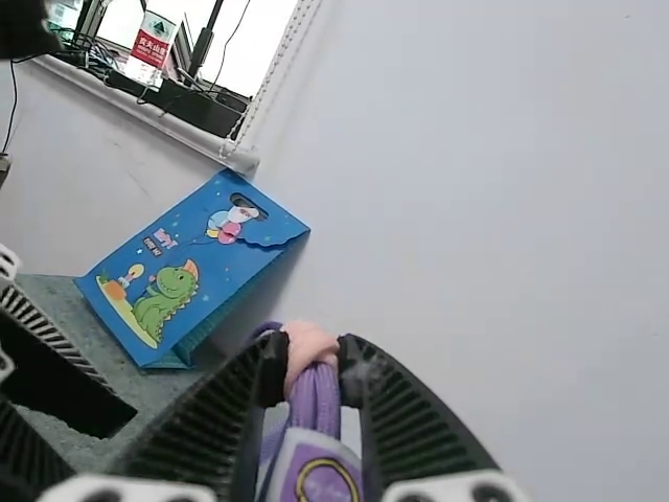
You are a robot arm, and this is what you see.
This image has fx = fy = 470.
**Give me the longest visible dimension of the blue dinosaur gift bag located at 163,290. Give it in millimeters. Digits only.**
257

